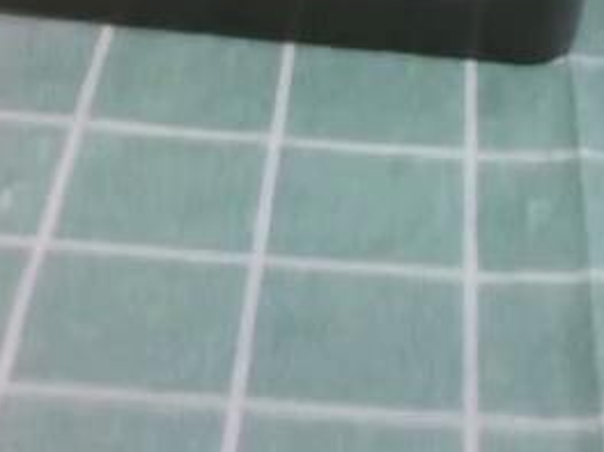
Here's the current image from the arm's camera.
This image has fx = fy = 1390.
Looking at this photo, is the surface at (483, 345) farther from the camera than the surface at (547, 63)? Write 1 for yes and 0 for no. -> 0
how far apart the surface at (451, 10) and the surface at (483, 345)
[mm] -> ~97 millimetres
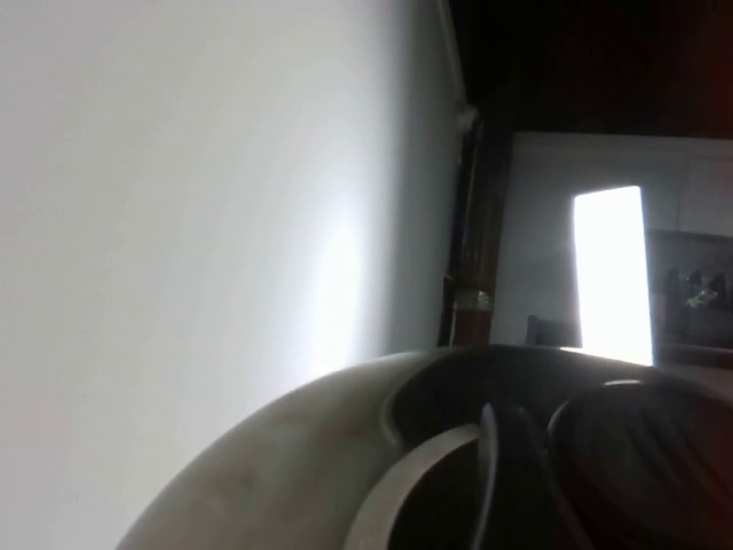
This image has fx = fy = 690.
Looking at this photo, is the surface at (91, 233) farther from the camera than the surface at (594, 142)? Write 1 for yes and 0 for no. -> 0
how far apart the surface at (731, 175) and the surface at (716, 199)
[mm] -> ~108 millimetres
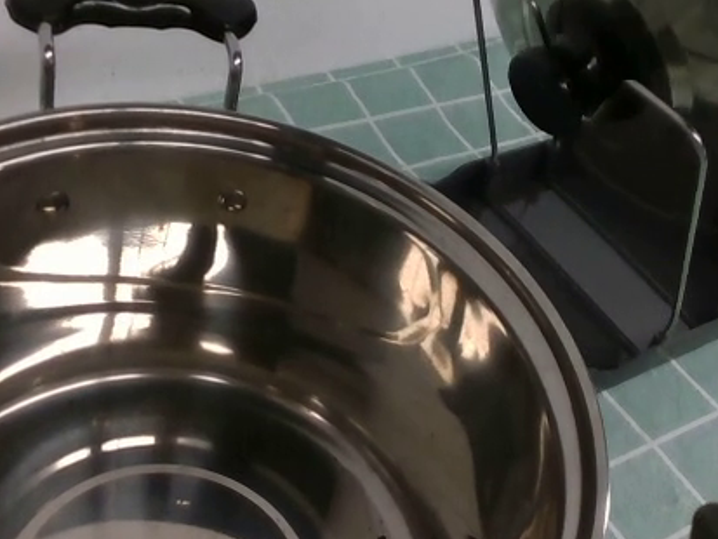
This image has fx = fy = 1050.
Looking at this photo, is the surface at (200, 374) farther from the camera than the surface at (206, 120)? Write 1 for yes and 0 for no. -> 1
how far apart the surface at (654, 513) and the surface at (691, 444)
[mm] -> ~50 millimetres
